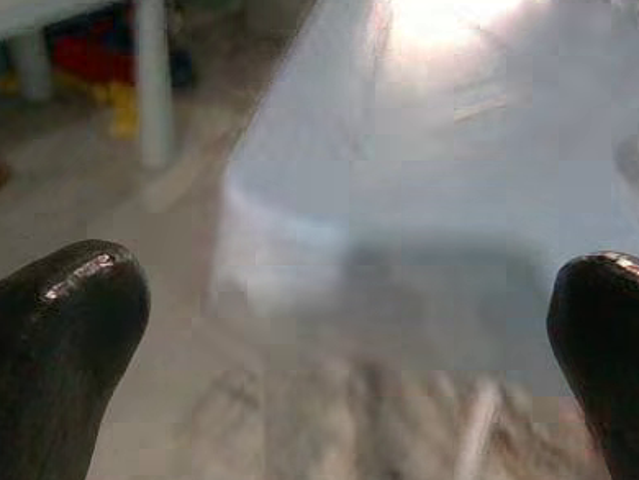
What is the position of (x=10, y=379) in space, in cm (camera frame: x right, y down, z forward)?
(-3.1, 1.4, 6.5)

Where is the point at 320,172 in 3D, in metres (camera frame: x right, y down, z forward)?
(0.000, -0.019, 0.189)

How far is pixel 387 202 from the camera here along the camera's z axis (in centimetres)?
18.3

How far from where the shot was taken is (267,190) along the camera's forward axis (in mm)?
179

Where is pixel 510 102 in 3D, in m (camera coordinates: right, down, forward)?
(0.069, -0.050, 0.241)

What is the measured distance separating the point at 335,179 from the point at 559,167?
7.5 centimetres

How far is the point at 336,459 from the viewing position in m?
0.93

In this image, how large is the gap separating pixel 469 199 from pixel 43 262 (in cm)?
13.3

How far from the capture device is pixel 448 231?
17.7 cm

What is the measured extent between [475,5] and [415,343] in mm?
196

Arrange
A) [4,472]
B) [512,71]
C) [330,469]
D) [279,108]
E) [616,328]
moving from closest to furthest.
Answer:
[4,472] → [616,328] → [279,108] → [512,71] → [330,469]

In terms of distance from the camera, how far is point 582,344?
0.306 ft

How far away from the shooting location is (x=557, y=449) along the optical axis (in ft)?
3.17

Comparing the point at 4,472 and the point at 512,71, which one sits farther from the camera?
the point at 512,71

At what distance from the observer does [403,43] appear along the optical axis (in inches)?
10.52

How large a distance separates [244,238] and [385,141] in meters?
0.06

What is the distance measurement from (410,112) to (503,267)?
0.07 m

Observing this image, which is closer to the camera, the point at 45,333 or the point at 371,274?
the point at 45,333

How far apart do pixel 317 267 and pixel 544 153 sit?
91mm

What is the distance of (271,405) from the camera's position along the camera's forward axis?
0.98 metres

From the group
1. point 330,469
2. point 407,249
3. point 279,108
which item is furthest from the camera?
point 330,469

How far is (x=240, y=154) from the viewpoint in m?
0.19

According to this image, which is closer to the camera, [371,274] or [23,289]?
[23,289]
